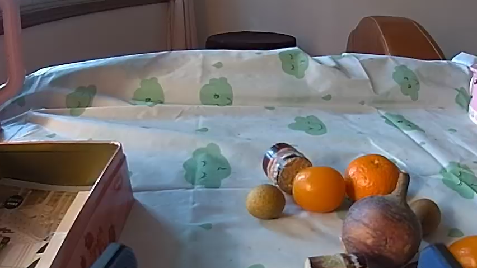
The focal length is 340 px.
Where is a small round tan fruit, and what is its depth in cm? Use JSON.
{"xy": [265, 201], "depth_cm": 23.6}
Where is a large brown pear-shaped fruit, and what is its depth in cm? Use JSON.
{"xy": [382, 234], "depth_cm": 17.9}
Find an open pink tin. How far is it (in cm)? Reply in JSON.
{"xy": [102, 203], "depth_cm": 18.9}
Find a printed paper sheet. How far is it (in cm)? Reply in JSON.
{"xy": [1, 248], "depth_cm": 17.9}
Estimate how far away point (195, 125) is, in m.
0.387
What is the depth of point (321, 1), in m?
2.377
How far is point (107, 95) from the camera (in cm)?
41.8
